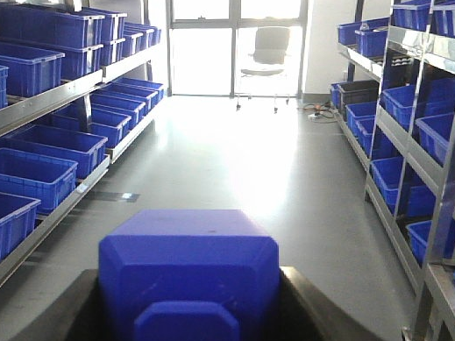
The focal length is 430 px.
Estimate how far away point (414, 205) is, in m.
1.98
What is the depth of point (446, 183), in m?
1.21
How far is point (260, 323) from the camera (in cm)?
10.2
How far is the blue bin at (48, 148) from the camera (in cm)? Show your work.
Real size ≈ 55.1 cm
Edge pixels: (6, 140), (102, 159)
Size in the image = sqrt((102 - 6)^2 + (159 - 140)^2) = 98 px
Depth = focal length * real size / size in the image = 430 * 55.1 / 98 = 241.8 cm
